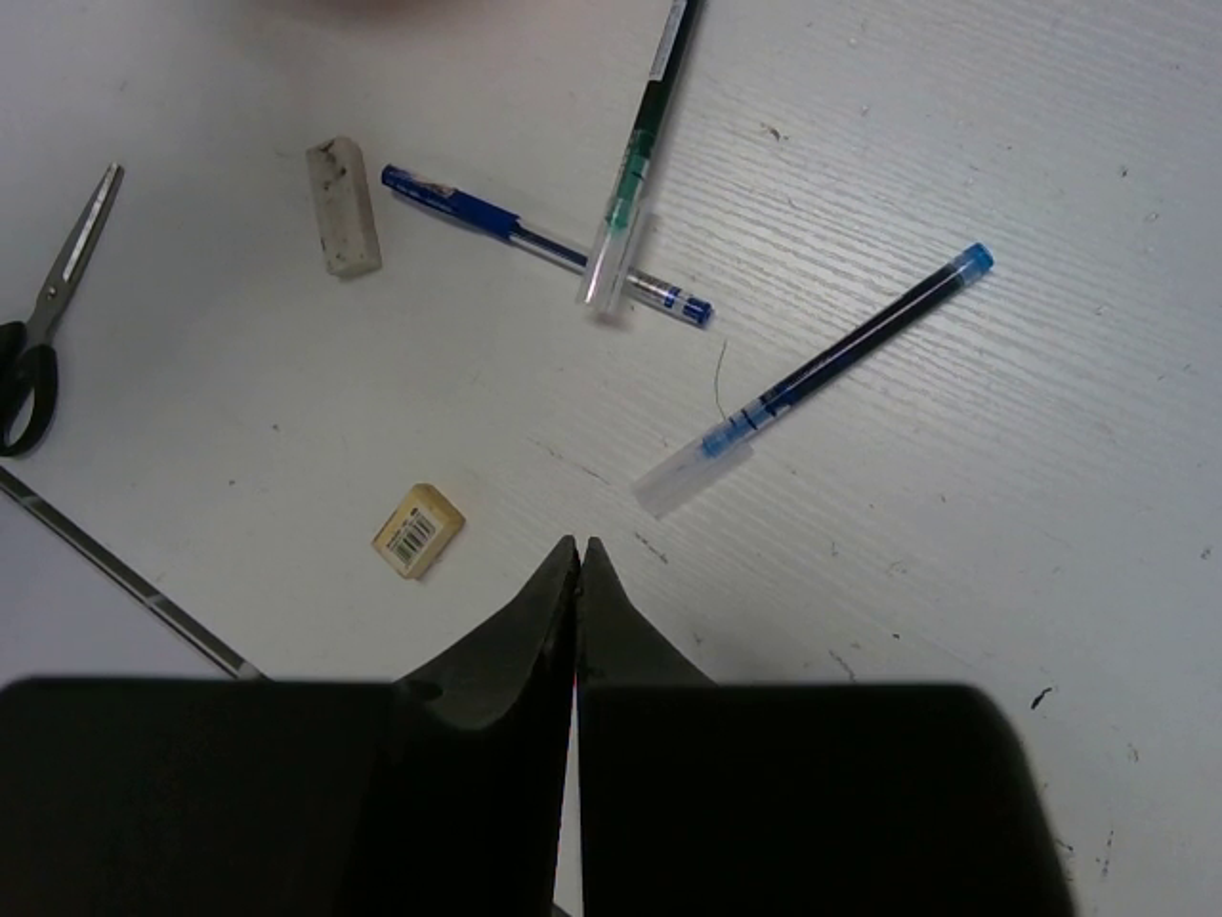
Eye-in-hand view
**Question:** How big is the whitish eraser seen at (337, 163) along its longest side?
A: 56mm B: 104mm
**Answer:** A: 56mm

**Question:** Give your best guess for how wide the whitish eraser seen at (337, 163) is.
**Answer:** 23mm

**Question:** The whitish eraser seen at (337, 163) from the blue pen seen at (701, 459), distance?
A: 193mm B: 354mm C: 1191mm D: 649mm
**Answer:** A: 193mm

